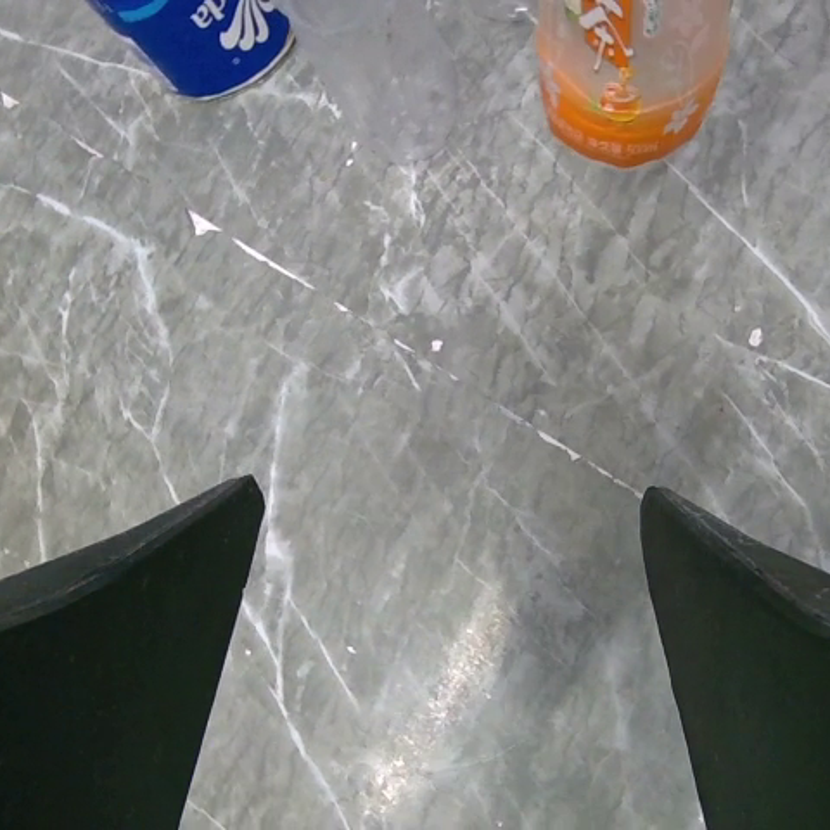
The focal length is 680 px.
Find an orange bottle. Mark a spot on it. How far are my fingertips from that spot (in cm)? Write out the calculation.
Where the fingertips would meet: pixel (448, 499), depth ≈ 14.9 cm
Orange bottle: pixel (633, 68), depth ≈ 21.6 cm
Forward = object depth - fingertip depth = 21.6 - 14.9 = 6.7 cm
Right of the fingertips ≈ 5.7 cm
Down from the fingertips ≈ -13.0 cm
Distance = sqrt(forward^2 + right^2 + down^2) = sqrt(6.7^2 + 5.7^2 + (-13.0)^2) = 15.7 cm
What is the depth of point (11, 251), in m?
0.404
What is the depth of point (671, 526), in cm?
12.5
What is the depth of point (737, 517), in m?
0.272
